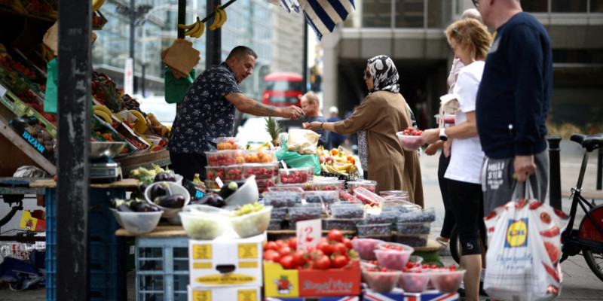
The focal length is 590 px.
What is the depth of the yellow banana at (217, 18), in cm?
754.5
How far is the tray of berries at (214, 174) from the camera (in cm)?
482.0
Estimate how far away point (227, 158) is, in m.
4.855
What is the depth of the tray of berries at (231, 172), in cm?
480.1
